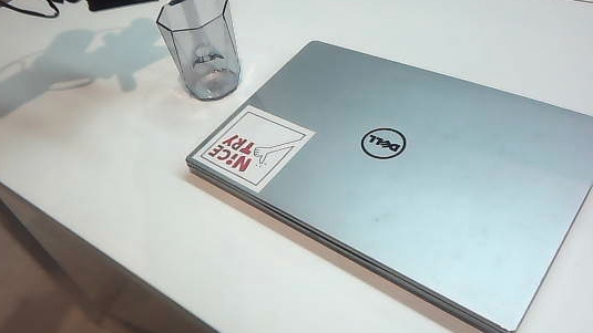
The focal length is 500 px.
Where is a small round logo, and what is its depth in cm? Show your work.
Position in the image: (382, 144)
Endpoints: (360, 143), (405, 143)
Apparent size = 405 - 360 = 45 px
Real size: about 4.0 cm
Distance from the camera = focal length * real size / apparent size = 500 * 4.0 / 45 = 44.4 cm
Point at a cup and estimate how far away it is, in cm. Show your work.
Position in the image: (195, 24)
Endpoints: (170, 51), (234, 39)
Apparent size = sqrt((234 - 170)^2 + (51 - 39)^2) = 65 px
Real size: about 7.2 cm
Distance from the camera = focal length * real size / apparent size = 500 * 7.2 / 65 = 55.4 cm
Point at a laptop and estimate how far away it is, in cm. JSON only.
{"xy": [449, 183], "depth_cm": 42.6}
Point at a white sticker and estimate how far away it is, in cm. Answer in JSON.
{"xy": [249, 152], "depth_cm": 50.1}
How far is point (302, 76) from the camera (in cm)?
56.2
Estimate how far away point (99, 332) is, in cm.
132.6
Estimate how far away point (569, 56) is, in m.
0.528
